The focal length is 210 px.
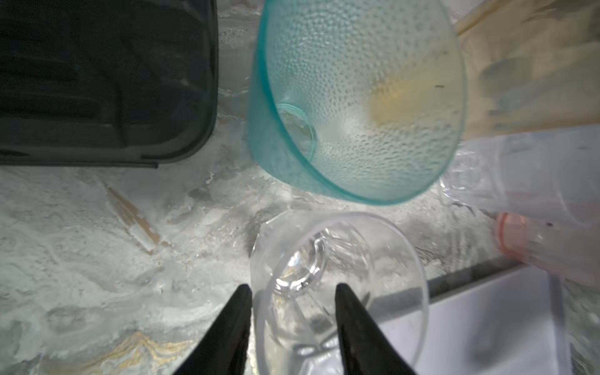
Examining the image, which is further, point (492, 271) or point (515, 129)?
point (492, 271)

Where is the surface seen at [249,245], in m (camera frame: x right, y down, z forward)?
(-0.035, 0.049, 0.162)

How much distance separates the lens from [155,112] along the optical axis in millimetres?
88

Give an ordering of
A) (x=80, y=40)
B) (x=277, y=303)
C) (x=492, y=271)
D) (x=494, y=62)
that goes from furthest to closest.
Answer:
(x=492, y=271), (x=277, y=303), (x=494, y=62), (x=80, y=40)

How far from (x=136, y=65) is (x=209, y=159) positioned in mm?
76

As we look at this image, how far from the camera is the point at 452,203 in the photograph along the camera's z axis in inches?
9.28

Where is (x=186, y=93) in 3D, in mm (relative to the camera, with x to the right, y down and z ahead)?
(-48, -35, 93)

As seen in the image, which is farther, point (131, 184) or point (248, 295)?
point (131, 184)

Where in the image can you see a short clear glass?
[373, 260]

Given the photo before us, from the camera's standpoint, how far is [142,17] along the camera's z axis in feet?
0.284

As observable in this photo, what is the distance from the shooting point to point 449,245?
232 millimetres

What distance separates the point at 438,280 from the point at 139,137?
0.284 m

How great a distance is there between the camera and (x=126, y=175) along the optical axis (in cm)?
13.8

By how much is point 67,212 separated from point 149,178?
1.84 inches

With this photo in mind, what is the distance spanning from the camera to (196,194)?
15.1 cm

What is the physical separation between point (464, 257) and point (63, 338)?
35.1 centimetres

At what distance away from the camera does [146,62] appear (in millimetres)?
86

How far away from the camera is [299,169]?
0.207ft
